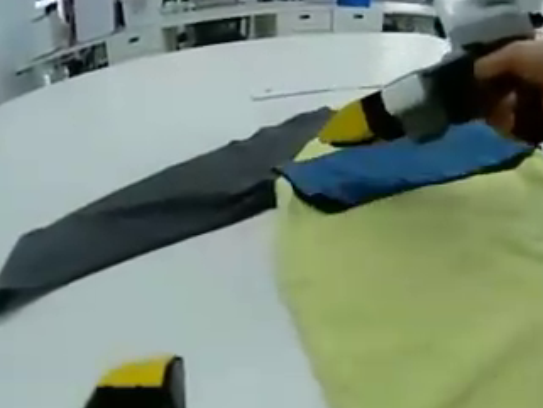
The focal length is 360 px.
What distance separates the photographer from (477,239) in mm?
241

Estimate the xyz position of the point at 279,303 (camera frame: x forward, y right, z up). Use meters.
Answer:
(0.220, 0.004, -0.062)

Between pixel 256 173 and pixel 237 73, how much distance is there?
0.46m

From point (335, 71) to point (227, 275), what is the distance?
21.78 inches

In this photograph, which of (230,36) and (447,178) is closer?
(447,178)

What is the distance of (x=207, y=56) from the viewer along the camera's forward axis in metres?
0.92

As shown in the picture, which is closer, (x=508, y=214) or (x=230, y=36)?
(x=508, y=214)

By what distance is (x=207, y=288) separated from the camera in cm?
23.8

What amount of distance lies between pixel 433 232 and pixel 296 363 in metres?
0.15

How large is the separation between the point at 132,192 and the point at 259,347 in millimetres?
221

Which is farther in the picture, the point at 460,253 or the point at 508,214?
the point at 508,214

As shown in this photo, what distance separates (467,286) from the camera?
0.674ft

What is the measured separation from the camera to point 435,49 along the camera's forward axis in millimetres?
899

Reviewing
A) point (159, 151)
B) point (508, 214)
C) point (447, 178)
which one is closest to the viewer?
point (508, 214)

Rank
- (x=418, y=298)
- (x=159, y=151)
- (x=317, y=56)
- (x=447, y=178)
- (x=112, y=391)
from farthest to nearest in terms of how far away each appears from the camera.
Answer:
(x=317, y=56) > (x=159, y=151) > (x=447, y=178) > (x=418, y=298) > (x=112, y=391)

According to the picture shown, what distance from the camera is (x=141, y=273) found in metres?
0.26

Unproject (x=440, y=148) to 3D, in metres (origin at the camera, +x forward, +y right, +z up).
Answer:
(0.356, 0.181, 0.063)

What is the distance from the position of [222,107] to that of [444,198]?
0.37 meters

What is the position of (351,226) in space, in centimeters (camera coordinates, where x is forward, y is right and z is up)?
(27.2, 6.1, -1.7)

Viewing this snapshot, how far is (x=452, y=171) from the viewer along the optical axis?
0.32 meters

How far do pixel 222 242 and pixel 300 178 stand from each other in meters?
0.09

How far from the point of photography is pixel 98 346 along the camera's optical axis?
0.671ft

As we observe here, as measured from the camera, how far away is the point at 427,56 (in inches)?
31.84
